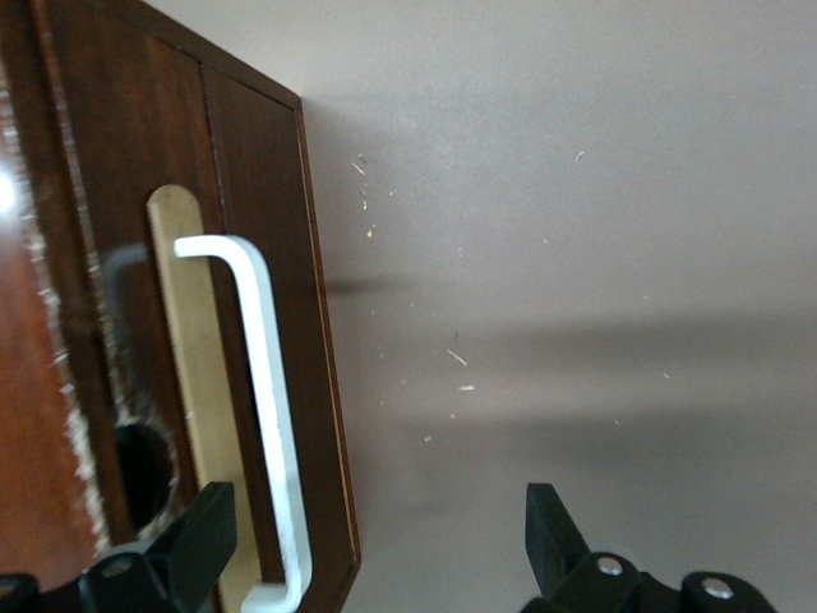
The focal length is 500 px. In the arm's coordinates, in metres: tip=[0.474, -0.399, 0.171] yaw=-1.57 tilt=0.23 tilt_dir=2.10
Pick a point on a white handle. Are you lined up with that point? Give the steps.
White handle: pixel (243, 256)
Where the gripper would land: (449, 349)
Error right in the picture ≈ -0.059 m
Error up in the picture ≈ 0.078 m
Picture right, in the arm's axes = (cos(yaw), sin(yaw)) = (cos(-1.57), sin(-1.57)) = (0.001, -1.000)
Picture up, in the arm's axes = (-sin(yaw), cos(yaw)) = (1.000, 0.001)
Move = error right × picture right + error up × picture up = -0.059 × (0.001, -1.000) + 0.078 × (1.000, 0.001) = (0.078, 0.059) m
Target = tip + move = (0.474, -0.399) + (0.078, 0.059) = (0.552, -0.340) m
Length of the move = √(0.078² + 0.059²) = 0.098 m
Lined up (within 0.02 m)? 0.098 ≥ 0.02, so no
